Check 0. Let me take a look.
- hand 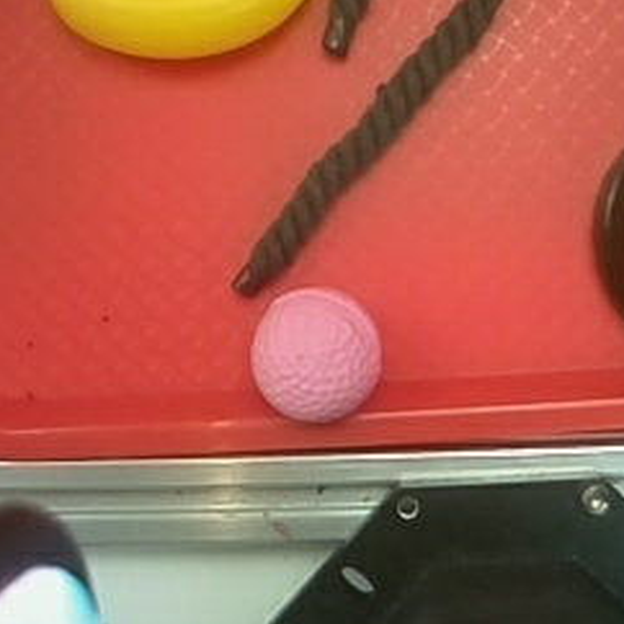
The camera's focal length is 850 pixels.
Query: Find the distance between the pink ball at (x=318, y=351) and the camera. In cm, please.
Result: 25.7
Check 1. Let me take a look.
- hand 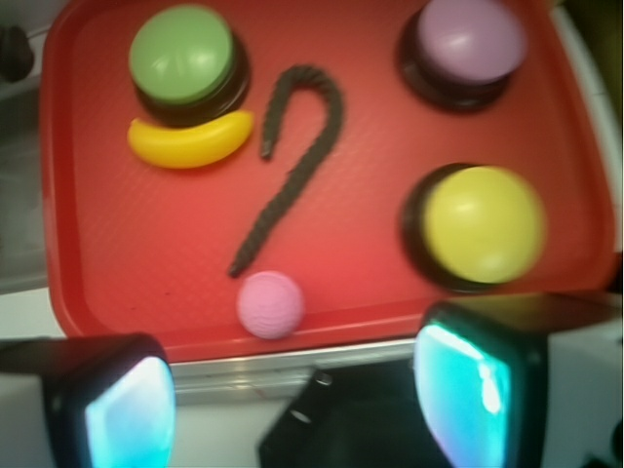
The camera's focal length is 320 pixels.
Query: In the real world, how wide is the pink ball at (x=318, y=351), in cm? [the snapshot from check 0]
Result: 4.0
